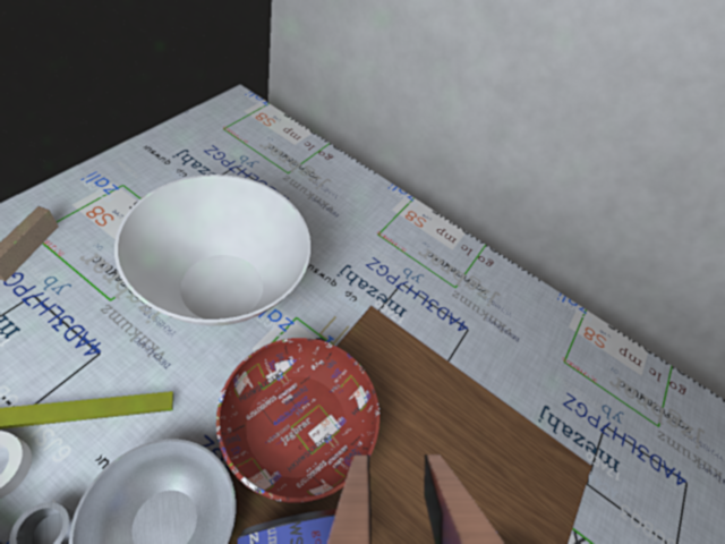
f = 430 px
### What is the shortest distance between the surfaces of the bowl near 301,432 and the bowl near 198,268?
0.028 m.

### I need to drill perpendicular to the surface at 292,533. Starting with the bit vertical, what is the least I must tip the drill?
9 degrees.

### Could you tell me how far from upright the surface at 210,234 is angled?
30 degrees.

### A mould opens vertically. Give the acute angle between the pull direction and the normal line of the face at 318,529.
16 degrees.

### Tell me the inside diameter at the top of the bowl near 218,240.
0.169 m.

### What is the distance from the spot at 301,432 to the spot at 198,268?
0.213 m.

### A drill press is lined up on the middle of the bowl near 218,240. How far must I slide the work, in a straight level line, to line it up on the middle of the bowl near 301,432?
0.171 m.

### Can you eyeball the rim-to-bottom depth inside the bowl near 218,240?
0.082 m.

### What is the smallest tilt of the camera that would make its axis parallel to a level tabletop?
53 degrees.

